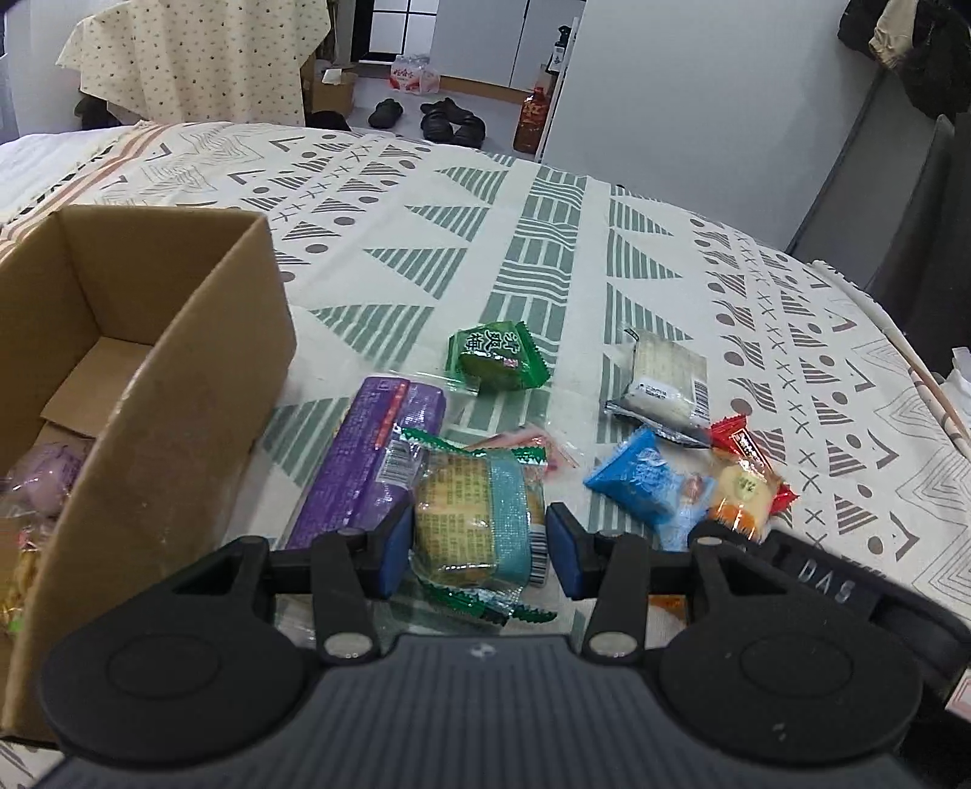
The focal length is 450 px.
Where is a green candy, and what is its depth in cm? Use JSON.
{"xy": [495, 358], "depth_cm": 22.2}
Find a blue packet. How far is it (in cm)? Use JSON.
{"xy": [638, 479], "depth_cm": 19.6}
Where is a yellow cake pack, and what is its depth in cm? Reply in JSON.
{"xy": [477, 516], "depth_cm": 13.7}
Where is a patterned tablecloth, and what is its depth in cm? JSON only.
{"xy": [547, 243], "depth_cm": 35.0}
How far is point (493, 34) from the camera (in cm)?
178.5
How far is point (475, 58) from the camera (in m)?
1.920
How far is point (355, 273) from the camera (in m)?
0.288
